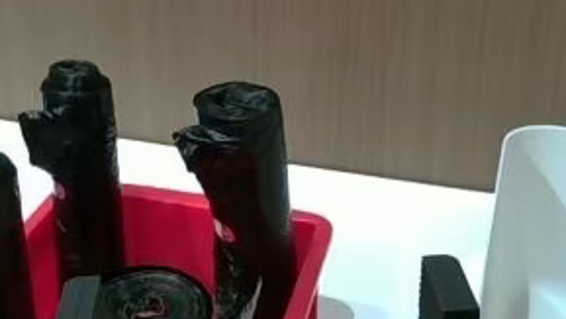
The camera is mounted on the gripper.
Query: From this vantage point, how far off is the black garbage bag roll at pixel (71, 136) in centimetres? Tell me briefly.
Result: Somewhere near 42.8 cm.
